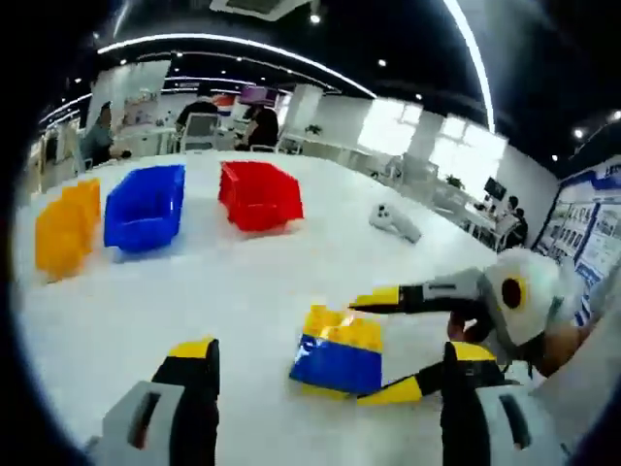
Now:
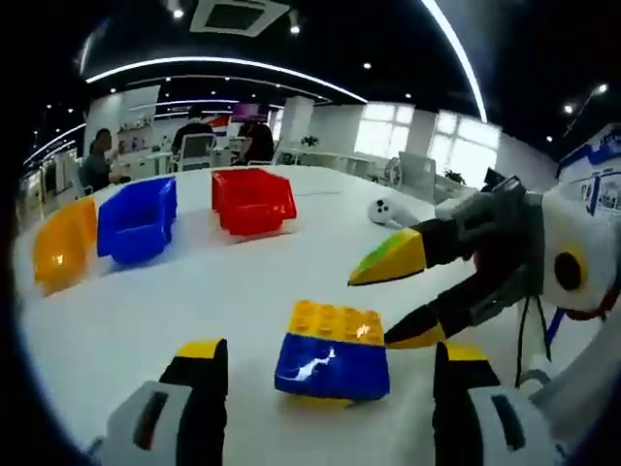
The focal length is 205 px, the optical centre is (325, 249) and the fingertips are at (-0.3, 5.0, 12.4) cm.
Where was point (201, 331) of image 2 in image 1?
[204, 331]
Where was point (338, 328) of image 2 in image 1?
[345, 335]
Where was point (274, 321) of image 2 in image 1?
[276, 327]
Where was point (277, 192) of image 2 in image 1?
[287, 192]
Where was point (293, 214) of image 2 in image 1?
[300, 215]
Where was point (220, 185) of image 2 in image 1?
[232, 182]
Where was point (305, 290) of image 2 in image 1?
[309, 294]
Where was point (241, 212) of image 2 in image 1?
[250, 210]
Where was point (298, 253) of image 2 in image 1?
[303, 255]
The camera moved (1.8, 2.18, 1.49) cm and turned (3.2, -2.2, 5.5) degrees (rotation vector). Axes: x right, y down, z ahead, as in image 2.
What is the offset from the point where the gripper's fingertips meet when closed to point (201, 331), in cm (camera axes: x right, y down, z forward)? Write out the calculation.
In image 1: (204, 331)
Lens distortion: too large to triangulate
Depth ≈ 14.0 cm
Right of the camera ≈ -10.4 cm
Down from the camera ≈ 6.9 cm
Offset = (right, down, depth) − fingertips = (-10.4, 6.9, 14.0) − (-0.3, 5.0, 12.4) = (-10.1, 1.9, 1.6) cm
Between the fingers? no
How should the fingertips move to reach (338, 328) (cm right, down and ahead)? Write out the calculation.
In image 1: (345, 335)
Lens distortion: too large to triangulate
Depth ≈ 12.1 cm
Right of the camera ≈ 0.9 cm
Down from the camera ≈ 4.9 cm
Offset = (right, down, depth) − fingertips = (0.9, 4.9, 12.1) − (-0.3, 5.0, 12.4) = (1.2, -0.1, -0.3) cm
Between the fingers? yes
